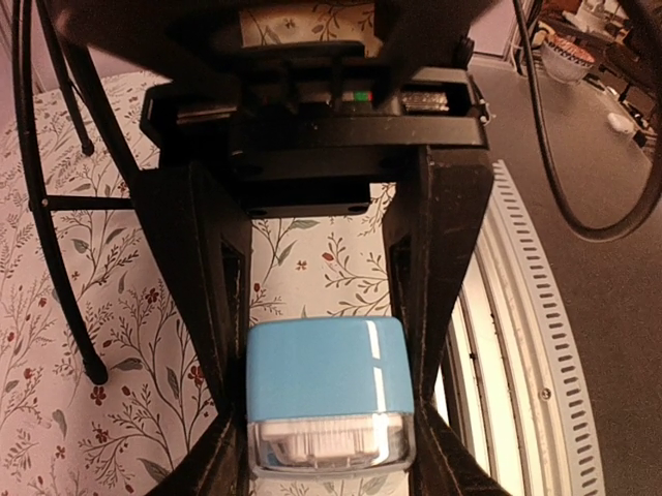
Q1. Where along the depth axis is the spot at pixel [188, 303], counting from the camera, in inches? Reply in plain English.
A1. The spot at pixel [188, 303] lies at roughly 3.5 in from the camera.

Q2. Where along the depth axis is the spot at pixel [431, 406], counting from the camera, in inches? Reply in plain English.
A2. The spot at pixel [431, 406] lies at roughly 3.4 in from the camera.

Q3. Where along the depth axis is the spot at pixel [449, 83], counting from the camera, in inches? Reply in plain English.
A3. The spot at pixel [449, 83] lies at roughly 3.5 in from the camera.

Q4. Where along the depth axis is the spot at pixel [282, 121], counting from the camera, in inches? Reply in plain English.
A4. The spot at pixel [282, 121] lies at roughly 3.3 in from the camera.

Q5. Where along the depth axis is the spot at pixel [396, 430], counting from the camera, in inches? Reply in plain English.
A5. The spot at pixel [396, 430] lies at roughly 2.7 in from the camera.

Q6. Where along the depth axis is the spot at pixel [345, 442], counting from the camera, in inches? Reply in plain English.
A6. The spot at pixel [345, 442] lies at roughly 2.6 in from the camera.

